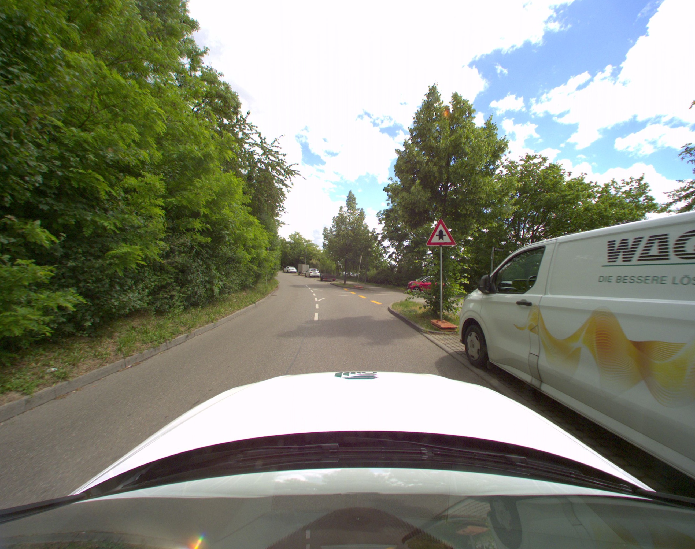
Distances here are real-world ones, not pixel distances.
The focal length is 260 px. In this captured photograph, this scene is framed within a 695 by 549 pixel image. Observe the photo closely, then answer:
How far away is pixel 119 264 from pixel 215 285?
12.5 feet

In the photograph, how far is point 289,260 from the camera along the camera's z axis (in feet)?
223

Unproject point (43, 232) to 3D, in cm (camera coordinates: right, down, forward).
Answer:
(-361, -47, 303)

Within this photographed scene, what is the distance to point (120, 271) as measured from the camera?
13.9ft

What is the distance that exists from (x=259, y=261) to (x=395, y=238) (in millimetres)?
14206

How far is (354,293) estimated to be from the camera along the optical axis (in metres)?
18.7

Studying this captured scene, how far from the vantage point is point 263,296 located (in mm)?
14076

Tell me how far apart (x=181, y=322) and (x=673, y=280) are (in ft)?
25.7

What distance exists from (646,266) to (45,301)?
6.08 metres

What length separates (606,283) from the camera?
216cm

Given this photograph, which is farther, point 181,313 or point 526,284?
point 181,313

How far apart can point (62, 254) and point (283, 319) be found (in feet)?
17.9

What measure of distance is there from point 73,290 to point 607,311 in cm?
597

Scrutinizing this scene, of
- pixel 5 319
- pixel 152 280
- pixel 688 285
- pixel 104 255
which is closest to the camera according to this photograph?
pixel 688 285

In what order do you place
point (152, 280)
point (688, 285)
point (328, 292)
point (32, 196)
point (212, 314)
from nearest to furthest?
point (688, 285) < point (32, 196) < point (152, 280) < point (212, 314) < point (328, 292)

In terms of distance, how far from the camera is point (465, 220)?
29.8 ft

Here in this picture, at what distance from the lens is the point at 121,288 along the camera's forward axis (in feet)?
14.5

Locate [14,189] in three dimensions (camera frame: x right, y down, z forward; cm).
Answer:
(-377, -92, 291)

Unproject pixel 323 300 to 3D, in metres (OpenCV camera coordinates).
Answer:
(-1.58, 1.51, 14.30)

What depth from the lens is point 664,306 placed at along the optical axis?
67.3 inches

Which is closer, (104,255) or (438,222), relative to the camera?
(104,255)

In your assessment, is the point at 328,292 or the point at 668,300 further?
the point at 328,292

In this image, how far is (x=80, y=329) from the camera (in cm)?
393
